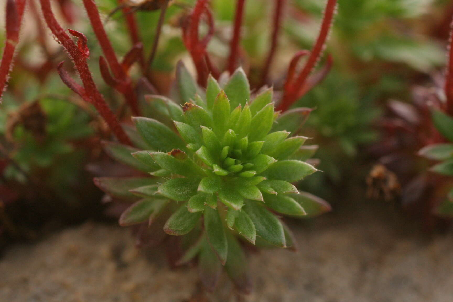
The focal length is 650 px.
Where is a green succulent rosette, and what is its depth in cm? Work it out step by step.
Pixel: (216, 172)
Endpoints: (147, 100), (294, 243)
Size in pixels = sqrt((294 - 147)^2 + (243 - 100)^2) = 205 px
True size: about 2.6 cm
Depth = focal length * true size / size in pixels = 650 * 2.6 / 205 = 8.2 cm
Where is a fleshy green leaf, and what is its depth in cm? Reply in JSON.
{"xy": [122, 185], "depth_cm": 8.6}
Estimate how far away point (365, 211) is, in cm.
11.3
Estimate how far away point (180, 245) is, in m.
0.088
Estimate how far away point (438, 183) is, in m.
0.100
